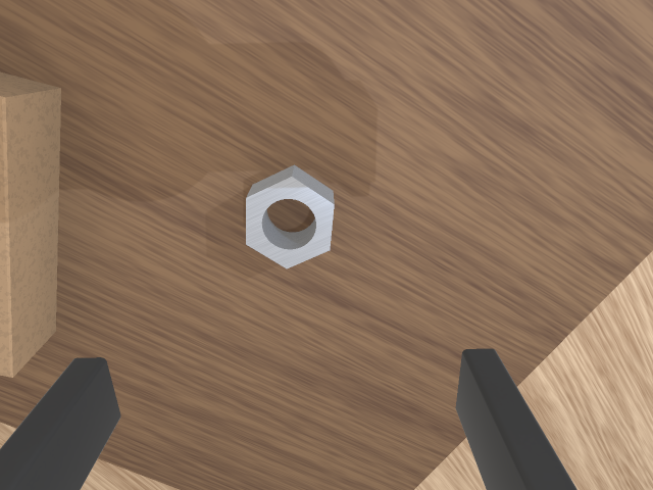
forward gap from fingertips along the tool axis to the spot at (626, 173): 5 inches
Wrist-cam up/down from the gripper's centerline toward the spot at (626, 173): Up
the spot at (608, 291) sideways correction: 6 inches right
